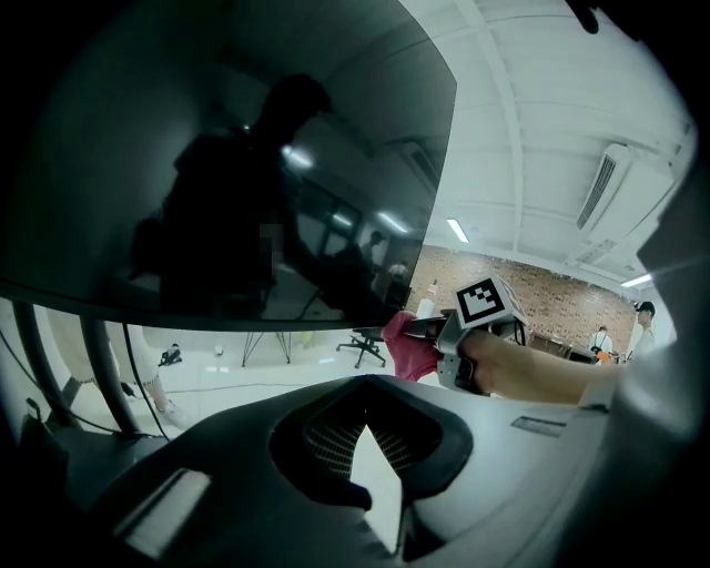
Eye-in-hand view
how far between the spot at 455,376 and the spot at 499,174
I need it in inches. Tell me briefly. The distance is about 106.7 inches.
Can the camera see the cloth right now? yes
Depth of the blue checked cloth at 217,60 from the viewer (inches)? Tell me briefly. I can't answer that: there isn't a blue checked cloth in the photo.
